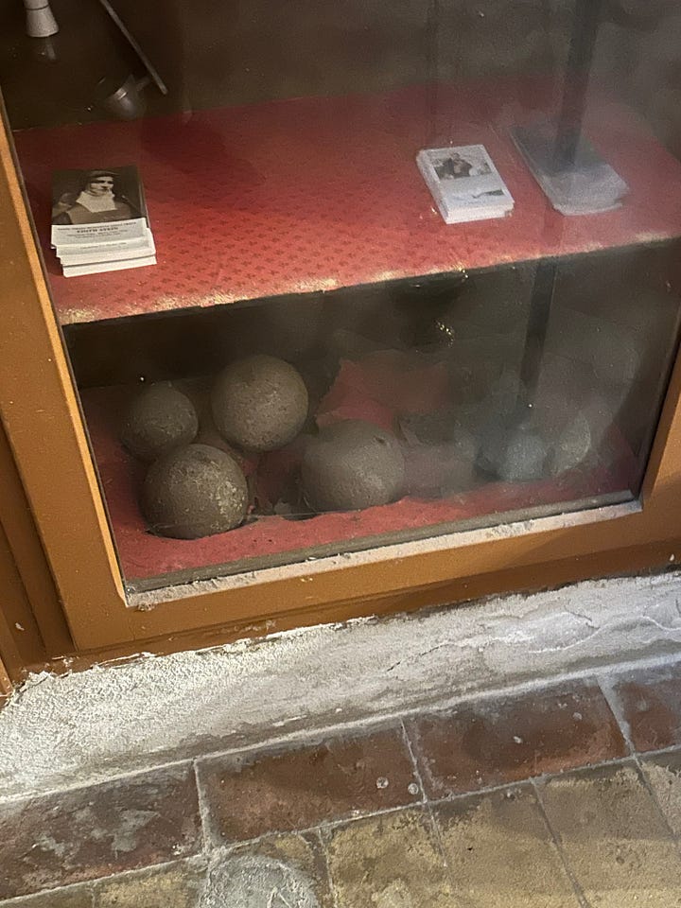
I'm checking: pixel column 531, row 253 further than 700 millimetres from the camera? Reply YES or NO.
YES
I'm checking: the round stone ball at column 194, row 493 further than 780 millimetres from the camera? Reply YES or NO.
YES
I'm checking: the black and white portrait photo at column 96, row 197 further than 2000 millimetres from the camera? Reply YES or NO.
NO
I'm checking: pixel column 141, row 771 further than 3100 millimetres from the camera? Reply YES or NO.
NO
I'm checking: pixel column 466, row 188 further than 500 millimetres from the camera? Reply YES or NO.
YES
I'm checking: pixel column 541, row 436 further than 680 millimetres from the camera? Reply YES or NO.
YES
